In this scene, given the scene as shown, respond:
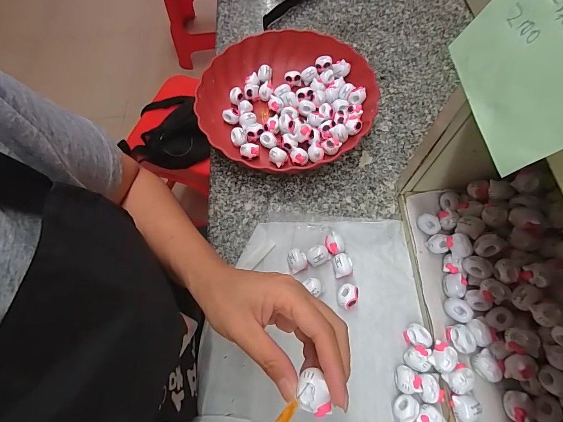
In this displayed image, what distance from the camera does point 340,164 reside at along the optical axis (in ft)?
1.344

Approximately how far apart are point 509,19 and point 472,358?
0.281 meters

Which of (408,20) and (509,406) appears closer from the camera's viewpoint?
(509,406)

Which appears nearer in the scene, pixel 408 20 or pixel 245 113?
pixel 245 113

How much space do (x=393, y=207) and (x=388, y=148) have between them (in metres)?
0.092

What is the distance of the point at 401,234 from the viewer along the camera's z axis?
0.360 metres

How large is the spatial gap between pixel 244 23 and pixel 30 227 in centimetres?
53.1

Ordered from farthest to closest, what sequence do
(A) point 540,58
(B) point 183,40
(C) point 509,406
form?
(B) point 183,40
(C) point 509,406
(A) point 540,58

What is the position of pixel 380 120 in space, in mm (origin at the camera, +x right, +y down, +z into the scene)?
(146, -134, 437)

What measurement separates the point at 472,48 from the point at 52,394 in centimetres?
30.6

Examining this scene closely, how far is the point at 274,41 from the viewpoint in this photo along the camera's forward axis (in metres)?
0.459

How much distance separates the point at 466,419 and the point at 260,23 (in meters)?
0.637

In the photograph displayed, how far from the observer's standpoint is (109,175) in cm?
27.2

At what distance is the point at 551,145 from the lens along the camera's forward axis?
138mm

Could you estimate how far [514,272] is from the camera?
27.5 centimetres

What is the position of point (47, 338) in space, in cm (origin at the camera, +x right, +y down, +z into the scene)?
(-12.5, 6.8, 15.9)

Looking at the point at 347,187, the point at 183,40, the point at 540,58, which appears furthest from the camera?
the point at 183,40

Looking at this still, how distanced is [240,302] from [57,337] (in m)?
0.101

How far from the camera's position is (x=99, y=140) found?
274 mm

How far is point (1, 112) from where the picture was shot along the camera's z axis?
0.165 meters

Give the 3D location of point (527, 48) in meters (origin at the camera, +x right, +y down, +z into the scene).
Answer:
(0.125, -0.083, 0.151)

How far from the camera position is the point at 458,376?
273mm

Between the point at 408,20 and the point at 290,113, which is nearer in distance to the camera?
the point at 290,113
